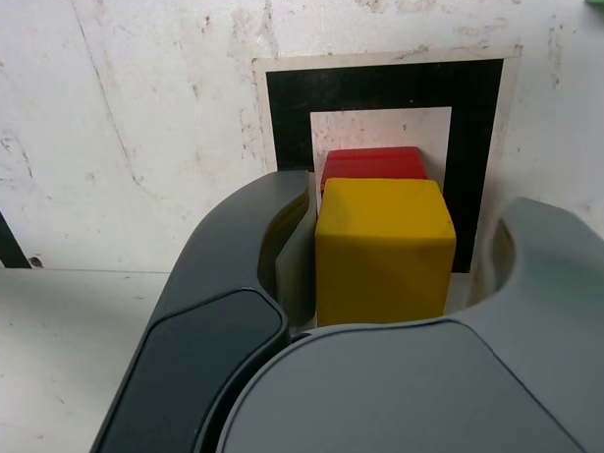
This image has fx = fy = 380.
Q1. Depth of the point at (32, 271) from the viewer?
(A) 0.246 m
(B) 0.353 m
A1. A

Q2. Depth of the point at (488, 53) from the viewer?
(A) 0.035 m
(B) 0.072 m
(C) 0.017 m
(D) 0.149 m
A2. D

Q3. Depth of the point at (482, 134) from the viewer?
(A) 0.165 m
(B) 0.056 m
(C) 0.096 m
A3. A

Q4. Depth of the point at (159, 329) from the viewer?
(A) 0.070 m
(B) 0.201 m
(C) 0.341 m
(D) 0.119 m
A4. A

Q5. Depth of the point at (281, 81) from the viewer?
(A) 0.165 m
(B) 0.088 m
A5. A

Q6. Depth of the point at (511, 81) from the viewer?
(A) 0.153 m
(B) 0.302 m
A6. A

